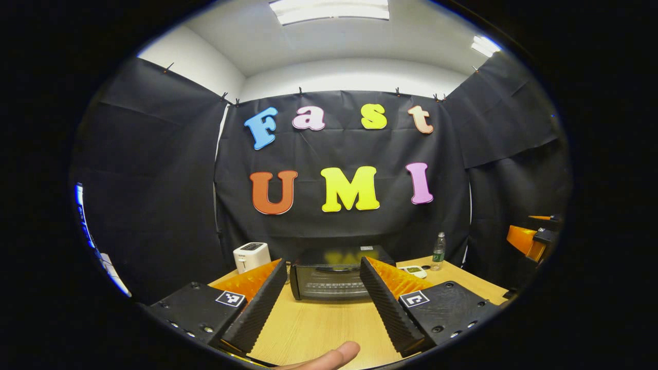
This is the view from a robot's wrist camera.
Operator: What distance is pixel x=315, y=91 from the camera at? Answer in a sentence.
Robot: Pixel x=315, y=91 has a depth from the camera of 115.4 cm.
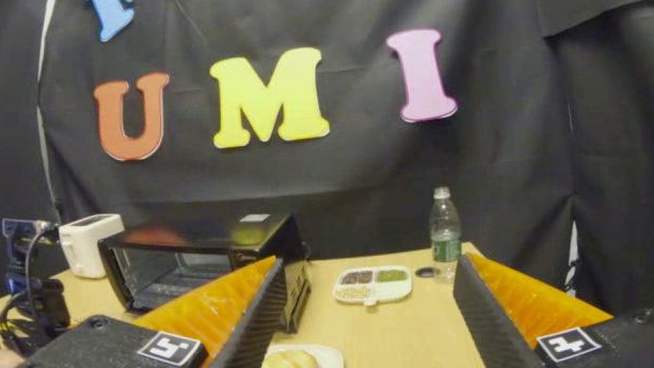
Operator: What distance is pixel x=480, y=210 from the camera at? Answer in a sentence.
Robot: Pixel x=480, y=210 has a depth from the camera of 94.4 cm.
